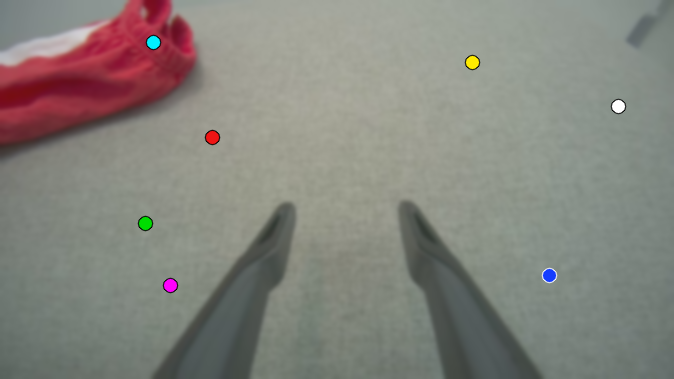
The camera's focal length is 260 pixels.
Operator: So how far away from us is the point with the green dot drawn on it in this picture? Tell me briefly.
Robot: I'd say 5.7 inches.
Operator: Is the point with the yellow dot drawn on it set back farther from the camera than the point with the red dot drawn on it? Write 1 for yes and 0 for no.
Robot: 1
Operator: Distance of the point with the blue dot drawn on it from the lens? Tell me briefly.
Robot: 4.8 inches or so.
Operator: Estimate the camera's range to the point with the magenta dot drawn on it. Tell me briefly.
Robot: The depth is 5.0 inches.
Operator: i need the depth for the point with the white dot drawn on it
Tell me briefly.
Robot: Estimated at 7.1 inches.
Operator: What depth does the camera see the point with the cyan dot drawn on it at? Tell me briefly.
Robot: 6.7 inches.
